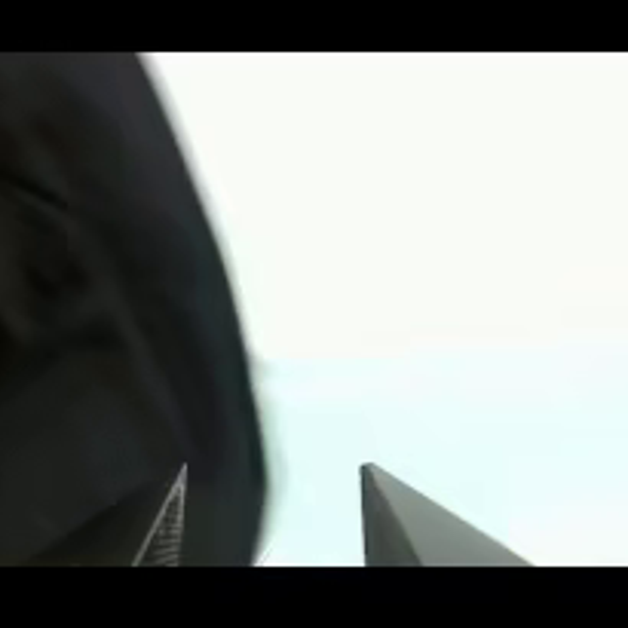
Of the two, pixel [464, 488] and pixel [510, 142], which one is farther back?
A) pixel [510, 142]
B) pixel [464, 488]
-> B
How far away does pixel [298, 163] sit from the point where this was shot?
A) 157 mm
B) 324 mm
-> B
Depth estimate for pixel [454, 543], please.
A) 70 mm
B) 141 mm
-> B
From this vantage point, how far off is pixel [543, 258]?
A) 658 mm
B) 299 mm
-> B
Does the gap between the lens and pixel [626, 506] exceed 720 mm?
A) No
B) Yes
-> A
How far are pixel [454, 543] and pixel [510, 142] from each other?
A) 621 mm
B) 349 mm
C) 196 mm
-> C
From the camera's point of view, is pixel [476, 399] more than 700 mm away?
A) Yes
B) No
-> B
